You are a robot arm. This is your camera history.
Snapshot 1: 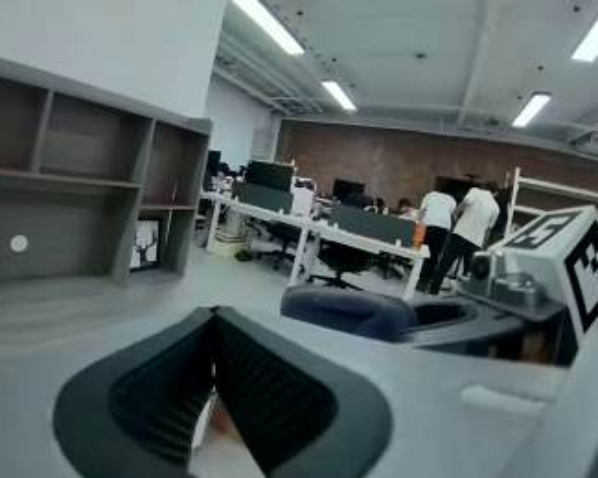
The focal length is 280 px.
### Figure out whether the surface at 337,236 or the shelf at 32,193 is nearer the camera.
The shelf at 32,193.

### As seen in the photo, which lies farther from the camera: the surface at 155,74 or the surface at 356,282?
The surface at 356,282.

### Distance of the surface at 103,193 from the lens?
73.4 cm.

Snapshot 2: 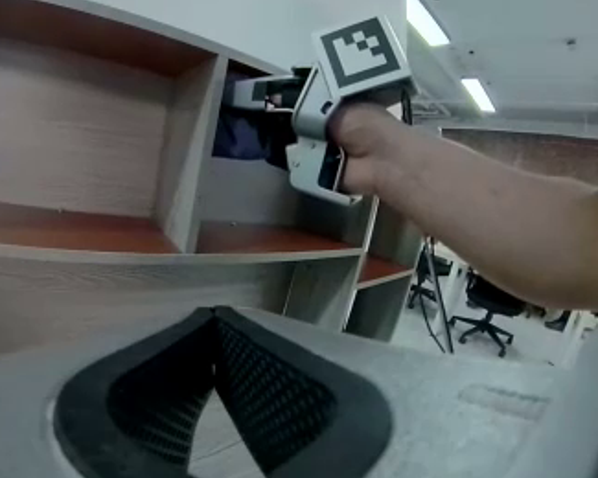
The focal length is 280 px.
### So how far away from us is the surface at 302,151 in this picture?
24.7 cm.

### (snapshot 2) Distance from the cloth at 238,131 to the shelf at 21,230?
24.2 cm.

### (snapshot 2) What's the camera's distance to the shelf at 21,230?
17.8 cm.

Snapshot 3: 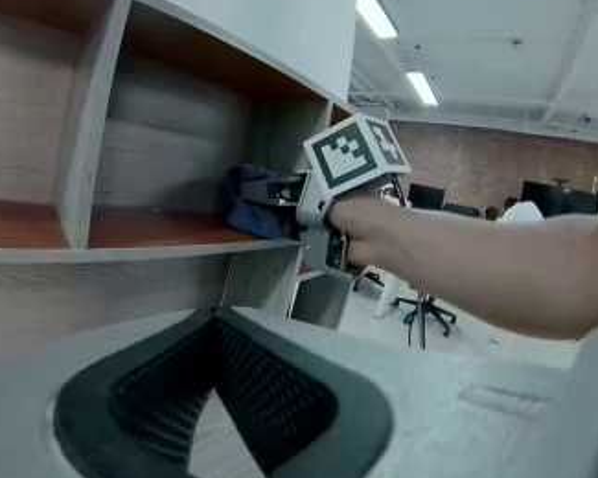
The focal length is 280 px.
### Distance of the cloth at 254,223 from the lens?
36.5 cm.

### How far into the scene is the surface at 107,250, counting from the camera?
19.3 cm.

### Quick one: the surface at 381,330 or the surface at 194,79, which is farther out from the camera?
The surface at 381,330.

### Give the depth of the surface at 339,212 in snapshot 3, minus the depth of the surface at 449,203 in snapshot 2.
6.1 cm.

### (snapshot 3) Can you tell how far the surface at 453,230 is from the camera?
26.0 cm.

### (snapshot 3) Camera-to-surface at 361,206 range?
28.2 cm.

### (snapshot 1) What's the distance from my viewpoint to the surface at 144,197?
87.1 cm.

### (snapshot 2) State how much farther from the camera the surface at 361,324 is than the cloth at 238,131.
50.6 cm.

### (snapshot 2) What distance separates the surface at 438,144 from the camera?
22.1 cm.

